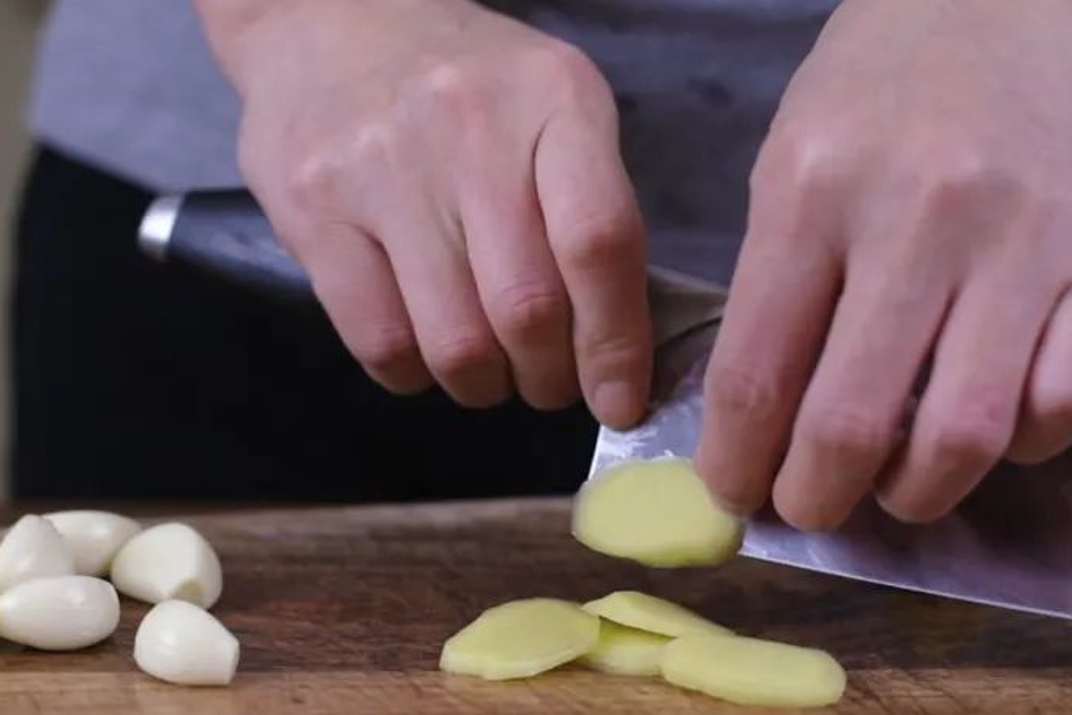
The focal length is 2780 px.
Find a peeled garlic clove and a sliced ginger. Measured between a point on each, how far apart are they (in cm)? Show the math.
Peeled garlic clove: at (54, 611), depth ≈ 56.0 cm
Sliced ginger: at (752, 671), depth ≈ 53.5 cm
Gap in the image plane ≈ 13.8 cm
Depth gap = 56.0 - 53.5 = 2.5 cm
Total distance = sqrt(gap in the image plane^2 + depth gap^2) = sqrt(13.8^2 + 2.5^2) = 14.0 cm
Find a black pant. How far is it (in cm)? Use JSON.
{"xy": [300, 389], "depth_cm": 73.0}
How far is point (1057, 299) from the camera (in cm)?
52.2
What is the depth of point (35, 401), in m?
0.745
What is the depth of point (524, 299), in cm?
56.0
